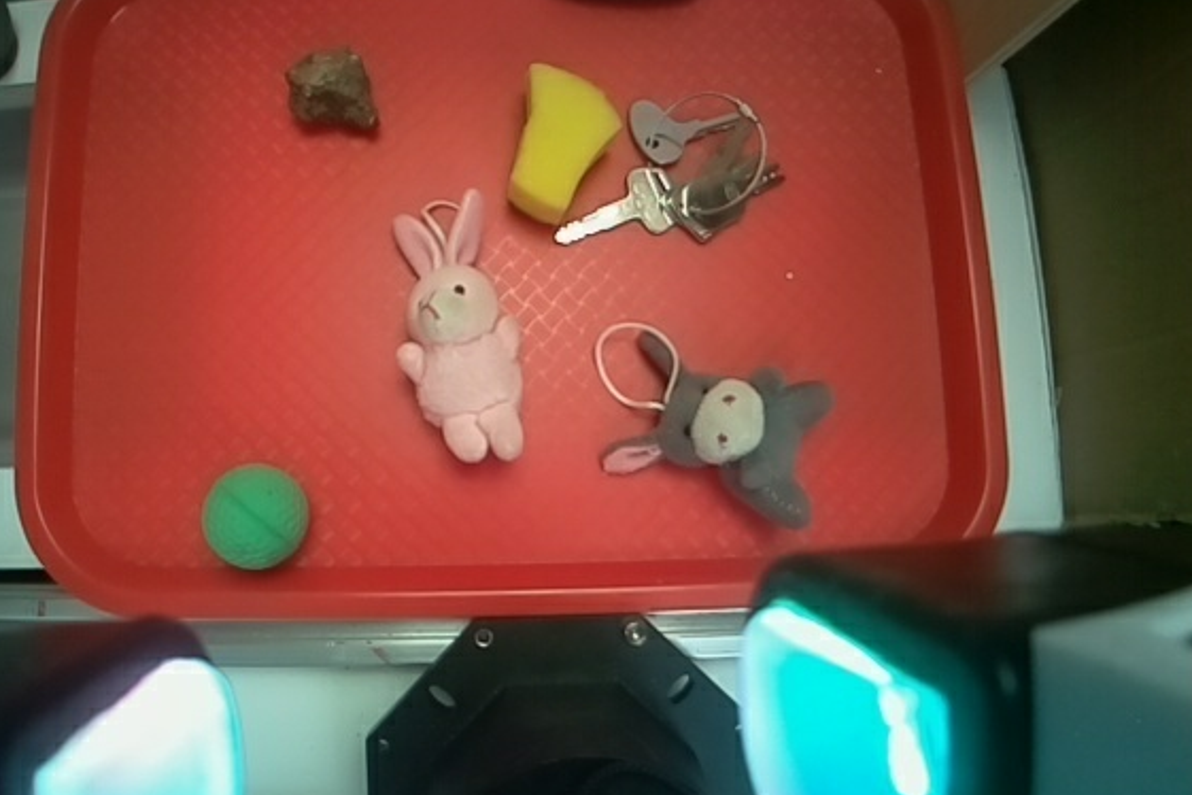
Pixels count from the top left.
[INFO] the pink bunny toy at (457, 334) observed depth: 10 in
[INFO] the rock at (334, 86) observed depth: 11 in
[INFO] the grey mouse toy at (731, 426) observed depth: 11 in
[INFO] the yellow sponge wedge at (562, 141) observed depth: 11 in
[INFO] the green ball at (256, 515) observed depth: 10 in
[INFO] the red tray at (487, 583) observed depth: 11 in
